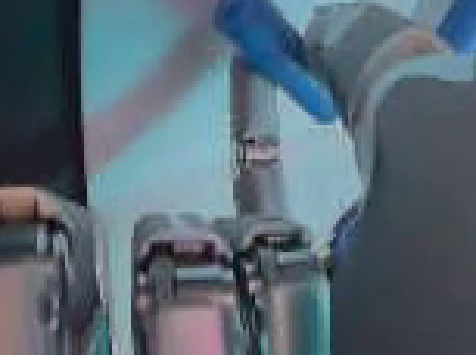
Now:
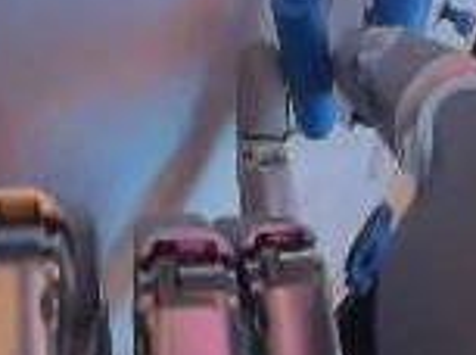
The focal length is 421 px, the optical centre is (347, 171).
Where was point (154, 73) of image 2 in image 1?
out of view
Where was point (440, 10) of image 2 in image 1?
out of view
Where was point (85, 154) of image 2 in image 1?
out of view
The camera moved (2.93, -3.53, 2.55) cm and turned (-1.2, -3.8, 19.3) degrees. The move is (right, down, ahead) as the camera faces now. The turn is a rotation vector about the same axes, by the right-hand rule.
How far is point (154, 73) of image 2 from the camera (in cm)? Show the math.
Same point in image 1: out of view, so can't triangulate
Depth by eye: about 10.6 cm
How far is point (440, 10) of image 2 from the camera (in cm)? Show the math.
Same point in image 1: out of view, so can't triangulate
Depth by eye: about 24.0 cm
